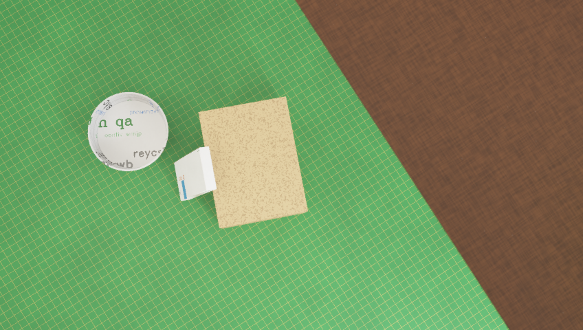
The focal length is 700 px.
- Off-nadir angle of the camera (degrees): 6
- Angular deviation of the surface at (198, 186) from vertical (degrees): 23
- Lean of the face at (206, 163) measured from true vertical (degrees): 67
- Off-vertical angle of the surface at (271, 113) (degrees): 90
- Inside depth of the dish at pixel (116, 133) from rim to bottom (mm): 23
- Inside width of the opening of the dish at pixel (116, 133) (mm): 87
